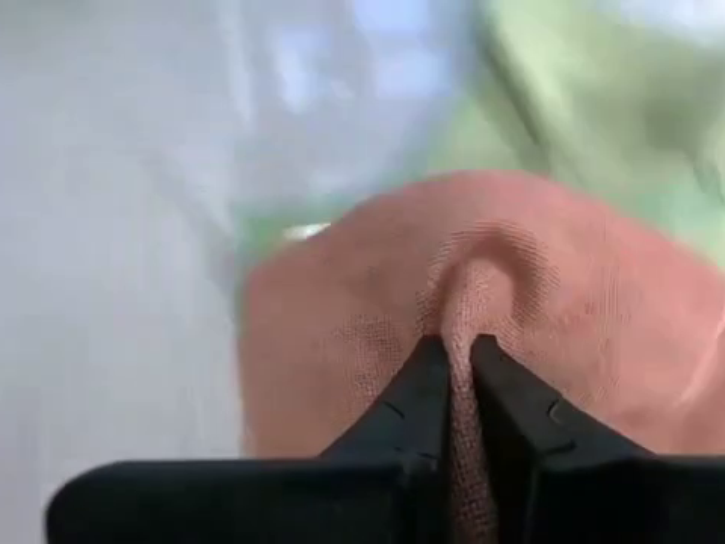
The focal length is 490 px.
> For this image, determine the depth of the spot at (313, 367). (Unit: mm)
Roughly 134mm from the viewpoint.
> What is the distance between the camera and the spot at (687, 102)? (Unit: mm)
Roughly 260mm from the viewpoint.
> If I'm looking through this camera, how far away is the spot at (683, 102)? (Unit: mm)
261mm from the camera.
